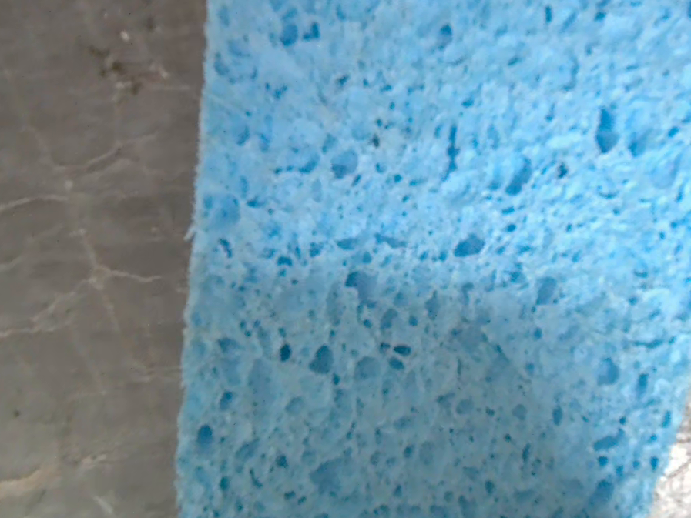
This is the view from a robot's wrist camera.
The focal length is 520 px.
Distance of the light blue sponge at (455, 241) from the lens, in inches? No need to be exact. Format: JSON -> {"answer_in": 3}
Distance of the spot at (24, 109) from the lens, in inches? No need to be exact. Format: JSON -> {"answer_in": 4}
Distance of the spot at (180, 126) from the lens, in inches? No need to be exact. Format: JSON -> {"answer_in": 4}
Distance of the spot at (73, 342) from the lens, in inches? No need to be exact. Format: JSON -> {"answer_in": 4}
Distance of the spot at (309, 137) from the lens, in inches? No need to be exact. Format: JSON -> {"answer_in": 3}
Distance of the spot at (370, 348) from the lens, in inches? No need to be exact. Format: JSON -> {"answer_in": 3}
